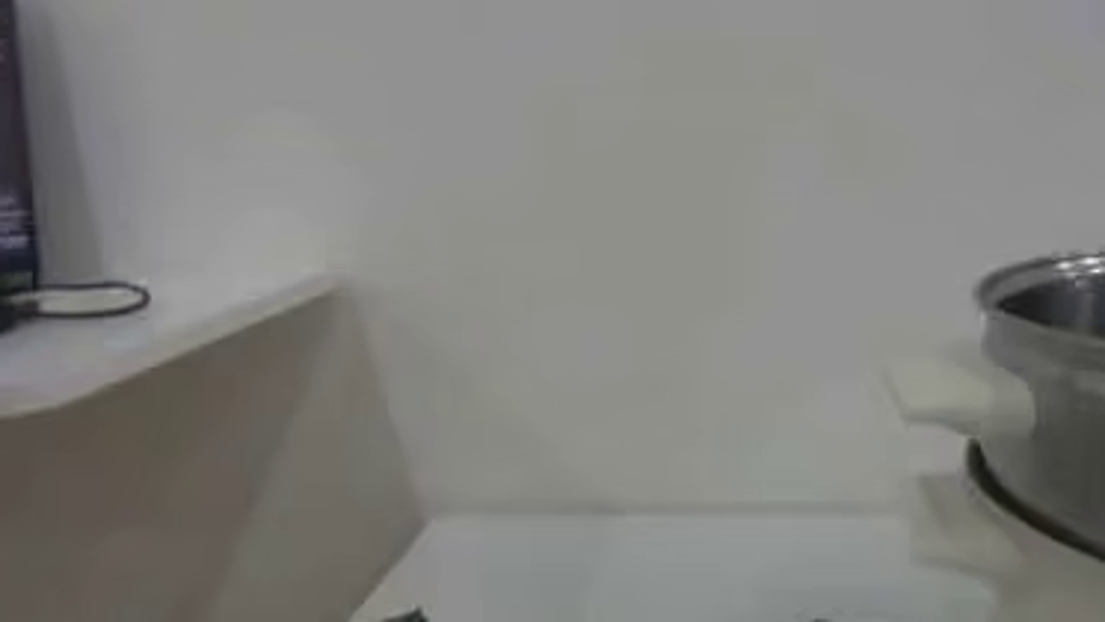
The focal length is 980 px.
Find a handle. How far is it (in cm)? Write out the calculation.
Position in the image: (955, 392)
Edges: (890, 390), (1029, 390)
Size in pixels = 1029 - 890 = 139 px
Actual size ≈ 4.9 cm
Depth = focal length * actual size / size in pixels = 980 * 4.9 / 139 = 34.5 cm
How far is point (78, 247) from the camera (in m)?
0.824
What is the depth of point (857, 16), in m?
0.667
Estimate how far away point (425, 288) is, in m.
0.772
